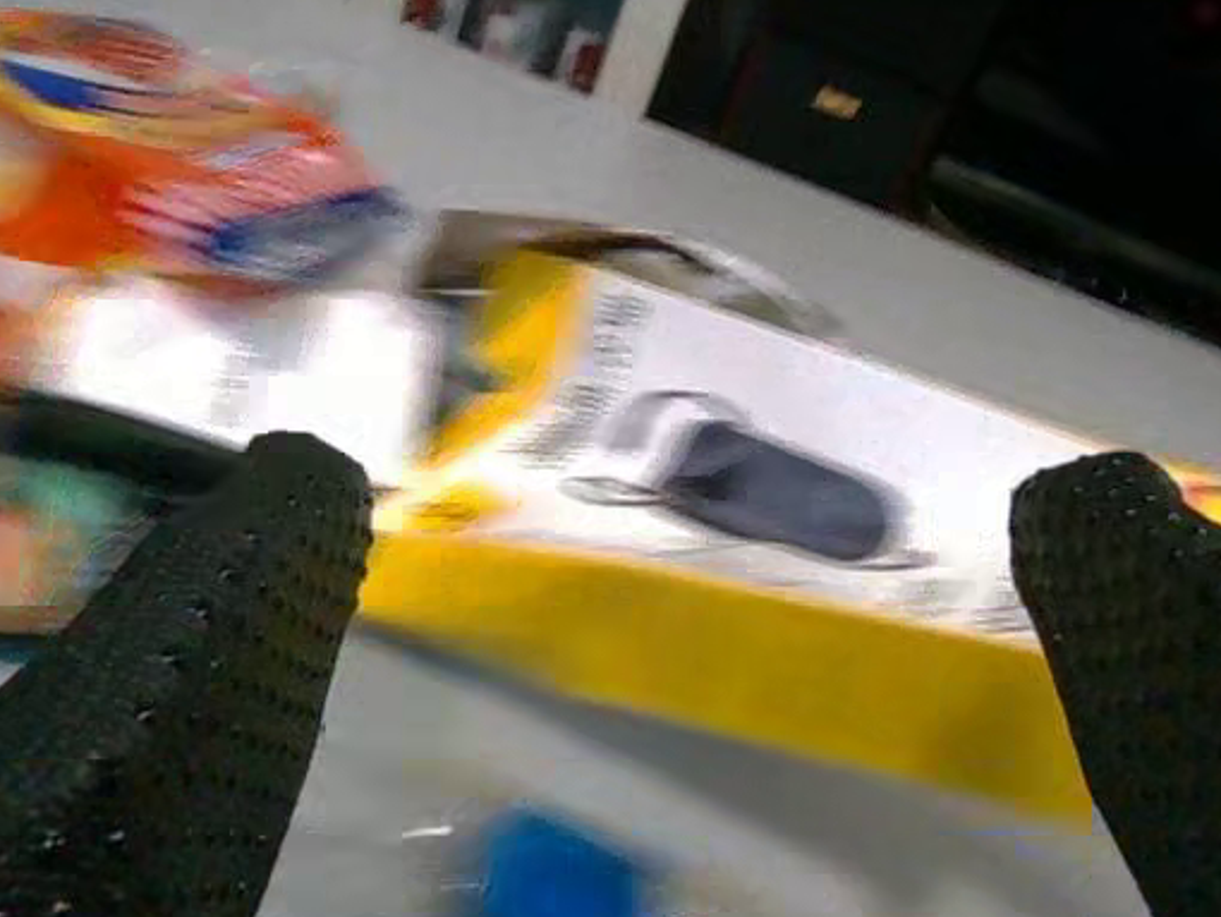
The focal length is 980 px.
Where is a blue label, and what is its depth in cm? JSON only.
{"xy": [547, 903], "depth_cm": 12.1}
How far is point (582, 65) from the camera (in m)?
1.051
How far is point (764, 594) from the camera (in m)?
0.160
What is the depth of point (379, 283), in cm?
26.3
